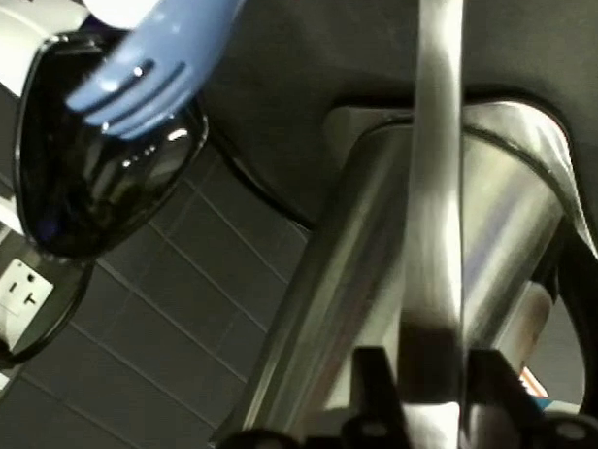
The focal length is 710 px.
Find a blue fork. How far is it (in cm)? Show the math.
Position in the image: (155, 70)
Opposite edges: (143, 20), (206, 79)
Apparent size = sqrt((206 - 143)^2 + (79 - 20)^2) = 86 px
Actual size: about 2.3 cm
Distance from the camera = focal length * actual size / apparent size = 710 * 2.3 / 86 = 19.0 cm
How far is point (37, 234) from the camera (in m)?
0.203
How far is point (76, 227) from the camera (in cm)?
20.7
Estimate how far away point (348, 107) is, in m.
0.446
